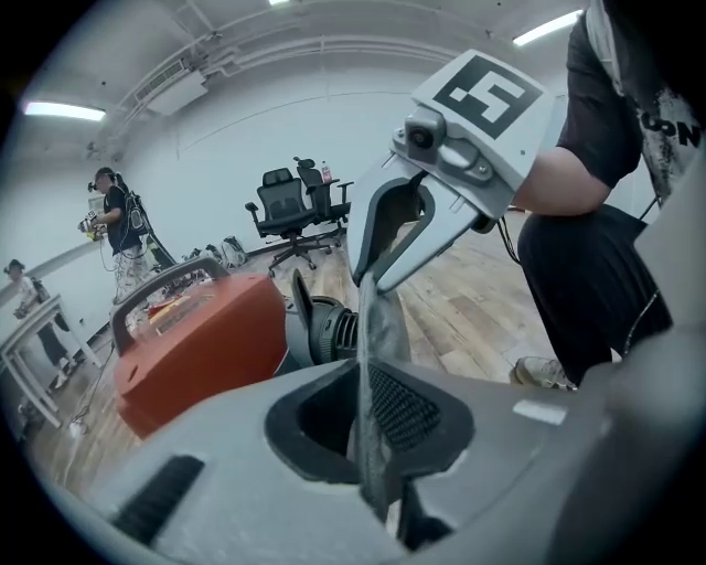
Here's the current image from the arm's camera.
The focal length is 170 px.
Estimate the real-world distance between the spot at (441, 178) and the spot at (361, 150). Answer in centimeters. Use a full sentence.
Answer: The spot at (441, 178) and the spot at (361, 150) are 265.1 cm apart.
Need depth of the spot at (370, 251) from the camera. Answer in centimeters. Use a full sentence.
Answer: From the viewpoint of this photo, the spot at (370, 251) is 13.8 cm away.
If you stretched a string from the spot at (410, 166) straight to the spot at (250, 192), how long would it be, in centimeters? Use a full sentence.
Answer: The spot at (410, 166) and the spot at (250, 192) sit about 277.8 cm from each other.
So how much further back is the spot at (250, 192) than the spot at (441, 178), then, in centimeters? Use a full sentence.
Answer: Subtracting the depth of the spot at (441, 178) from that of the spot at (250, 192) gives 194.3 cm.
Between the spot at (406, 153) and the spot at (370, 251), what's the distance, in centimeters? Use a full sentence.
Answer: The actual distance between the spot at (406, 153) and the spot at (370, 251) is close to 8.6 cm.
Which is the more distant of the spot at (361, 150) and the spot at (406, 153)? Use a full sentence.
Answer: Of the spot at (361, 150) and the spot at (406, 153), the one sitting further away is the spot at (361, 150).
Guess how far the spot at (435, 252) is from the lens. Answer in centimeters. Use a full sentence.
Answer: The distance from the camera to the spot at (435, 252) is 11.2 cm.
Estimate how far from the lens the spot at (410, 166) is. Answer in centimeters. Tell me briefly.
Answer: The depth of the spot at (410, 166) is 11.6 cm.
